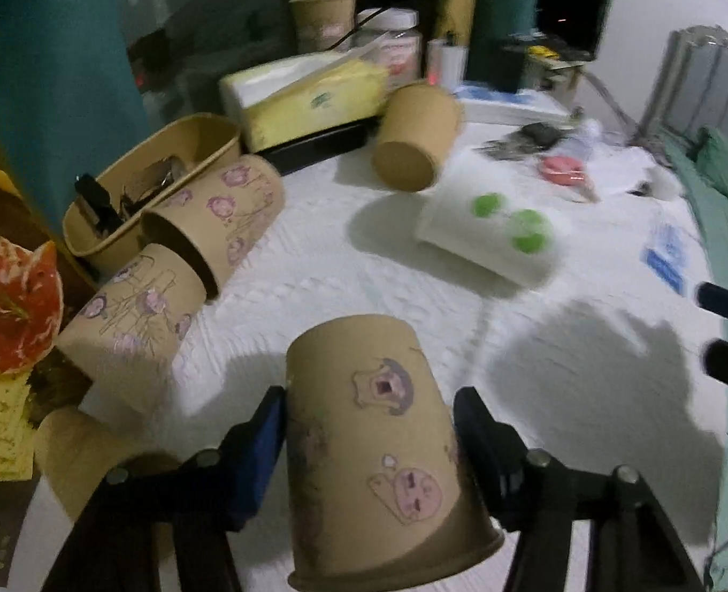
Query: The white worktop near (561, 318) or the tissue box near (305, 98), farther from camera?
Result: The tissue box
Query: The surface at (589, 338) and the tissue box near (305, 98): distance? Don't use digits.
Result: Twenty-eight centimetres
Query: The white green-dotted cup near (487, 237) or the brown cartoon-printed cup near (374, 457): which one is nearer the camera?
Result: The brown cartoon-printed cup
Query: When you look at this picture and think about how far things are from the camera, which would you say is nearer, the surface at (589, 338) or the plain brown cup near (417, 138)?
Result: The surface at (589, 338)
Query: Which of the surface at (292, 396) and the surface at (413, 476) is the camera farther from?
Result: The surface at (292, 396)
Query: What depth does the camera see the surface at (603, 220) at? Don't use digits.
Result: Twenty-five centimetres
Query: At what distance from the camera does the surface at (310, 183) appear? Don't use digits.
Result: Twenty-seven centimetres
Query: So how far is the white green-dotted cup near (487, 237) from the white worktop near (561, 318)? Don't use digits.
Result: Eight centimetres
